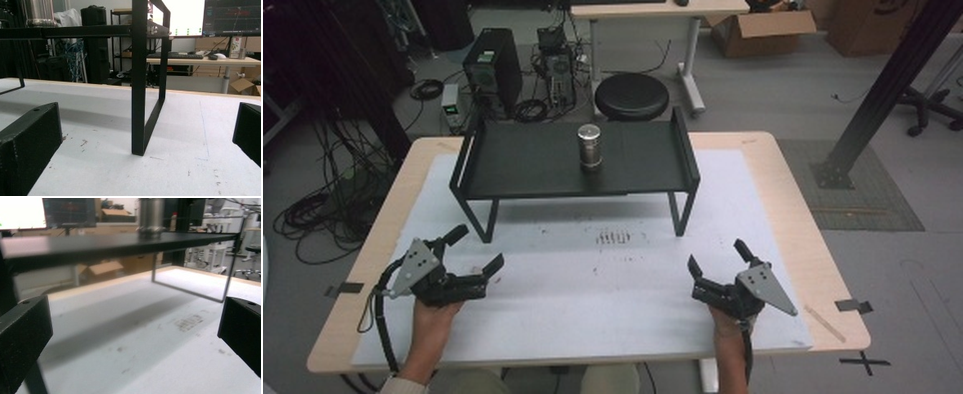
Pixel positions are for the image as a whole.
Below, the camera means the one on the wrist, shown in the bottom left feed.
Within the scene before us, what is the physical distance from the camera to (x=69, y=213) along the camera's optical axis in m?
1.624

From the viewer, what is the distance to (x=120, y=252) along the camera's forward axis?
177 millimetres

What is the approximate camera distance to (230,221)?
7.913ft

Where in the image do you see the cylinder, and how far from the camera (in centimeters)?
(151, 217), 27.3 centimeters

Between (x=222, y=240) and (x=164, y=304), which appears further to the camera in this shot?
(x=164, y=304)

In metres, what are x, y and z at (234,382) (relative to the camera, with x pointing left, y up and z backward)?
(-0.120, -0.101, -0.213)

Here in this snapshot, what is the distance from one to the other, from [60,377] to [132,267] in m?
2.766

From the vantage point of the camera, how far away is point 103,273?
232.9 cm

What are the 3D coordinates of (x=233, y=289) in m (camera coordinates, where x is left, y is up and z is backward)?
(-0.281, 0.017, -0.505)

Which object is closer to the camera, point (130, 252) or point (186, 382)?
point (130, 252)

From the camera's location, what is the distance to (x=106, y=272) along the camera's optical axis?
2.379 metres

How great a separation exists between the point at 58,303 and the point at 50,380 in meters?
0.222

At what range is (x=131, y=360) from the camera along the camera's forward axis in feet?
0.776

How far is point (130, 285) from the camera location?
0.511 m

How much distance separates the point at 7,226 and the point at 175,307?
1.504 metres

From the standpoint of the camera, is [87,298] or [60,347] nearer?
[60,347]

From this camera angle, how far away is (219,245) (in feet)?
8.362

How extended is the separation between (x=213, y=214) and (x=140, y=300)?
8.687 feet
